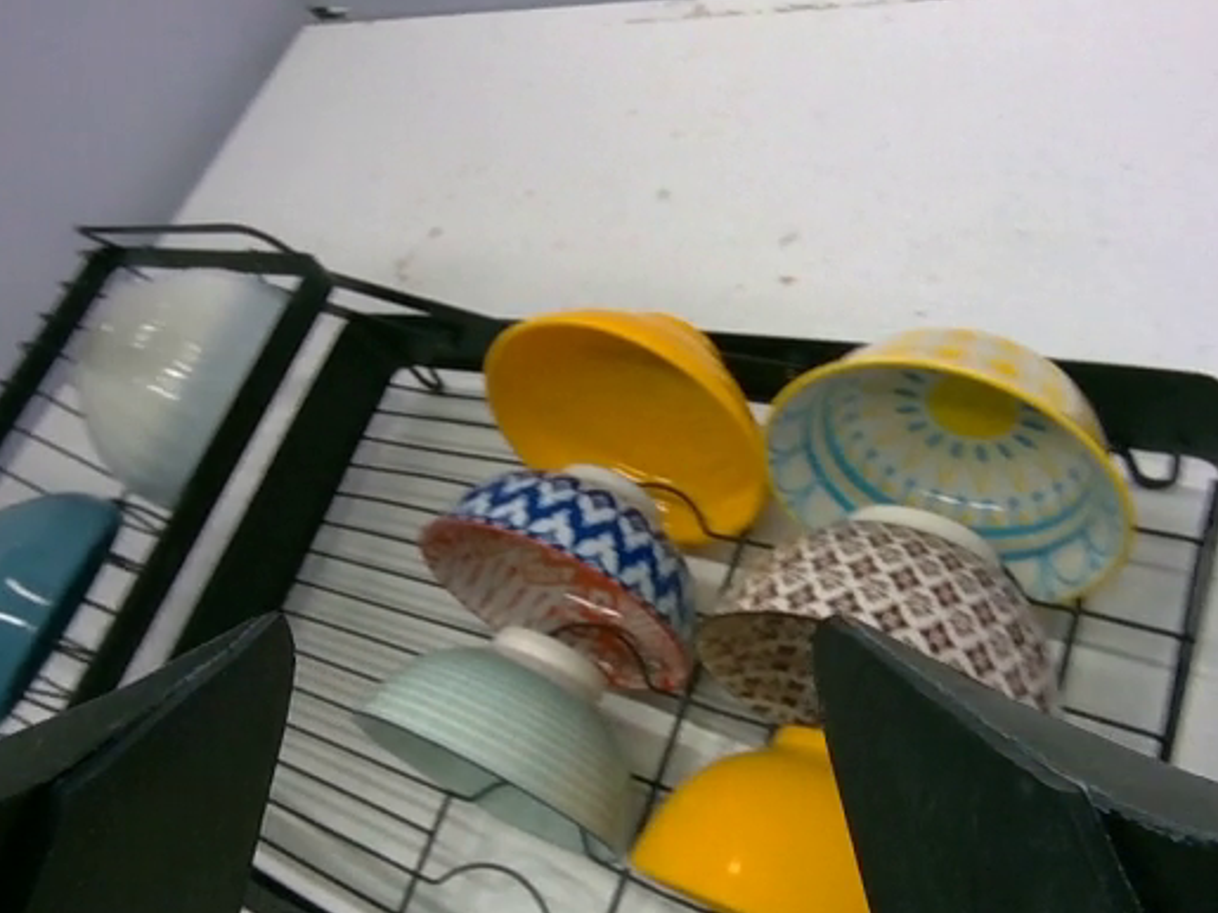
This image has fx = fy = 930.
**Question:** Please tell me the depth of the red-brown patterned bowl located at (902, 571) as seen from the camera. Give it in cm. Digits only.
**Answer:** 25.8

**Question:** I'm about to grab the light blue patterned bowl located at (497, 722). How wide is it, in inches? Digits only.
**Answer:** 3.4

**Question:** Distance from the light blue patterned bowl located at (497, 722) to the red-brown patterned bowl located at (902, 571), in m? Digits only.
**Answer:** 0.134

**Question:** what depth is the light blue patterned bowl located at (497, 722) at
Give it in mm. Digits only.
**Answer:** 302

